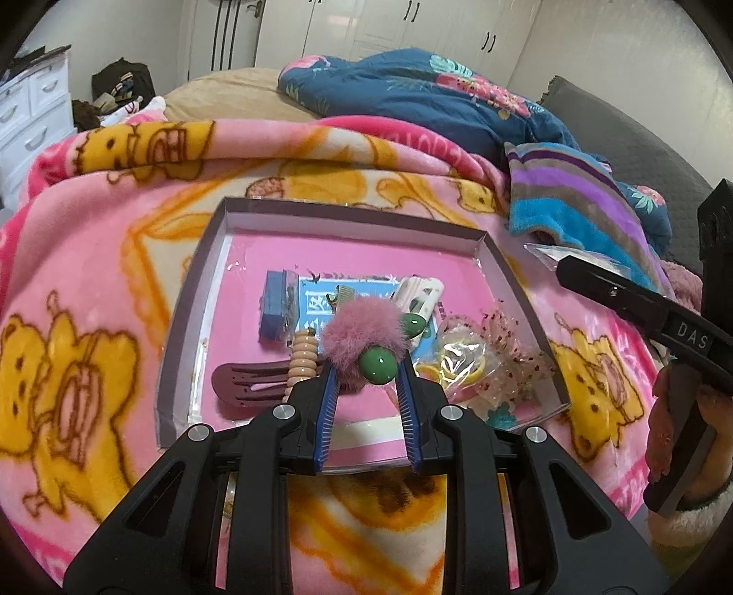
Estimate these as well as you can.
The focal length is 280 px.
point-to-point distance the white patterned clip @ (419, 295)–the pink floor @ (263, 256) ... 5.8 in
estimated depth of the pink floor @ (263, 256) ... 9.9 in
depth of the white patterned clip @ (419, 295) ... 9.0 in
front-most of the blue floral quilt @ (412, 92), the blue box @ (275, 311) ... The blue box
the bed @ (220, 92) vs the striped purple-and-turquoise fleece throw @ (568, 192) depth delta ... 14.3 in
